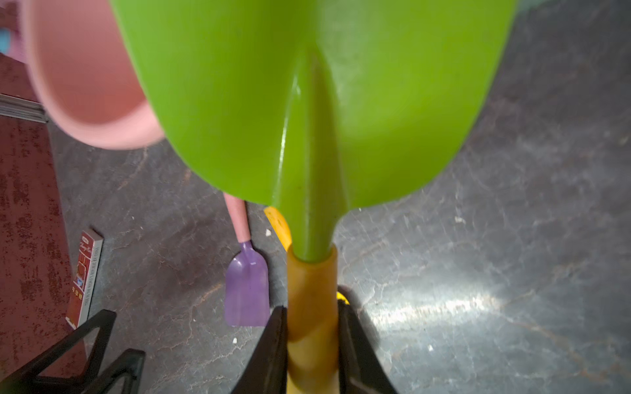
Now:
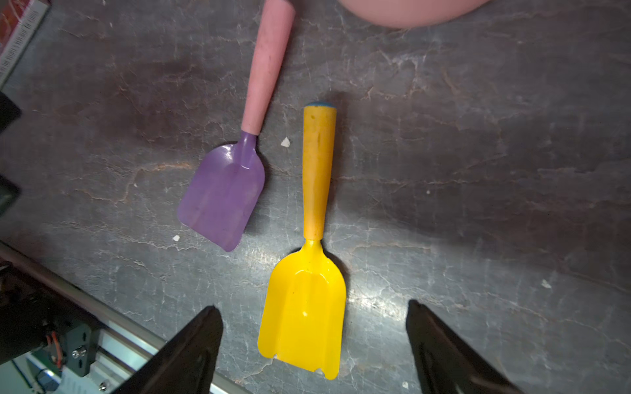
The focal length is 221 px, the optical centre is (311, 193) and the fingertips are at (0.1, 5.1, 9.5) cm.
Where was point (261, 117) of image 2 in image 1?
[246, 227]
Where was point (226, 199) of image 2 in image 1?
[251, 291]
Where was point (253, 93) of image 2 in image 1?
[234, 218]
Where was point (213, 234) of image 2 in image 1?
[254, 320]
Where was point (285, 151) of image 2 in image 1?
[270, 238]
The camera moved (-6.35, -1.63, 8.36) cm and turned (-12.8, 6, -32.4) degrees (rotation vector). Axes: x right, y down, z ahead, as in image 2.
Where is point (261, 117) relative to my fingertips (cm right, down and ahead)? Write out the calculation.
Same point in image 1: (246, 227)
Lens distortion: small
Corrected for the turn = (246, 227) rotated by (12.8, -6, 32.4) degrees = (226, 132)
Shift in x = 226 − 261 = -35 px
Pixels from centre = 226 − 311 = -85 px
Depth = (focal length × move right − pixels from centre × move ahead) ÷ shift = (221 × (-6.35) − (-85) × 8.36) ÷ (-35) = (-1403.35 − (-710.6)) ÷ (-35) = -692.75 ÷ (-35) = 19.8 cm
Right of the camera ≈ -4.4 cm
Down from the camera ≈ -6.3 cm
Offset = (right, down, depth) − fingertips = (-4.4, -6.3, 19.8) − (0.1, 5.1, 9.5) = (-4.5, -11.4, 10.3) cm
Is that point where the fingertips would close? no
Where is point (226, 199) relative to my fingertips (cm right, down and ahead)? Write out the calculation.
Same point in image 1: (251, 291)
Lens distortion: small, but non-square pixels can throw off triangulation
Depth by eye ≈ 21.3 cm
Right of the camera = (x − centre x) × depth ÷ focal length = (226 − 311) × 21.3 ÷ 221 = -8.2 cm
Down from the camera = (y − centre y) × depth ÷ focal length = (199 − 193) × 21.3 ÷ 221 = 0.6 cm
Offset = (right, down, depth) − fingertips = (-8.2, 0.6, 21.3) − (0.1, 5.1, 9.5) = (-8.3, -4.5, 11.8) cm
Is that point where the fingertips would close? no
